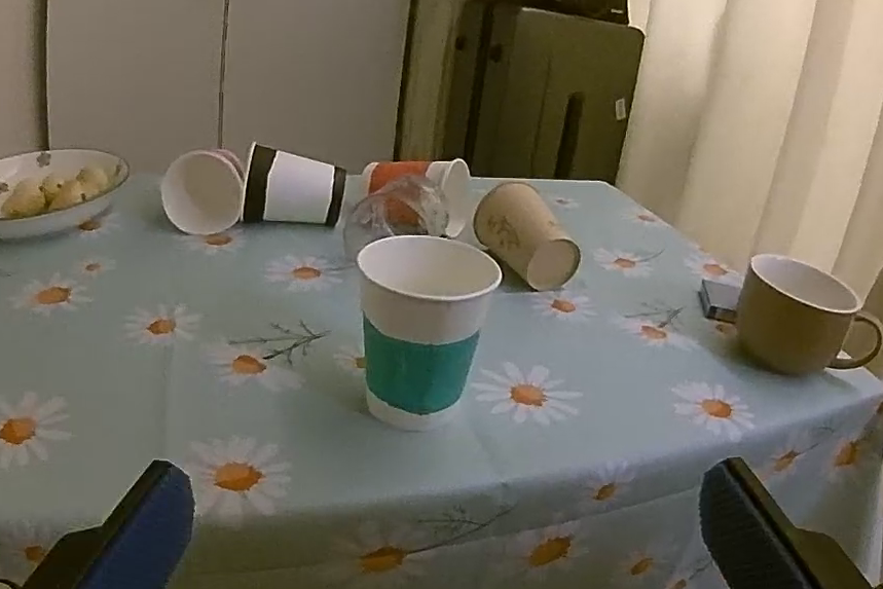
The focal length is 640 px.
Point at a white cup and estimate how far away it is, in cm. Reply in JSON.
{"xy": [433, 324], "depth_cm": 30.6}
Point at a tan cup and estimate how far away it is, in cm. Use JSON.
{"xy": [512, 222], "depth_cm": 52.5}
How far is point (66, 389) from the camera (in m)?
0.32
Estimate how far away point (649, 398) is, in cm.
40.1
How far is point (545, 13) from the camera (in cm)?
124.3
